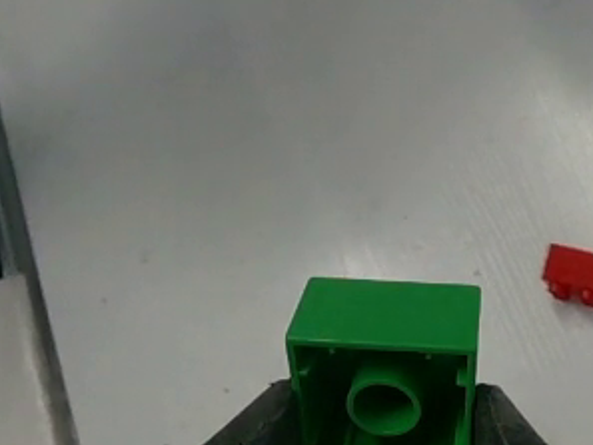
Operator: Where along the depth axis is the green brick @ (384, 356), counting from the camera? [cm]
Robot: Its depth is about 13.3 cm.
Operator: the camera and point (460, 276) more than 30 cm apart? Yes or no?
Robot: Yes
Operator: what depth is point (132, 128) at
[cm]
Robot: Depth: 56.4 cm.
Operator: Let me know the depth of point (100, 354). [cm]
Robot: 52.7 cm from the camera.
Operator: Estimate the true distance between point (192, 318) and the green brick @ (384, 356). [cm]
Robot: My estimate is 37.9 cm.
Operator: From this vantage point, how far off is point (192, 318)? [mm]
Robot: It's 503 mm away.
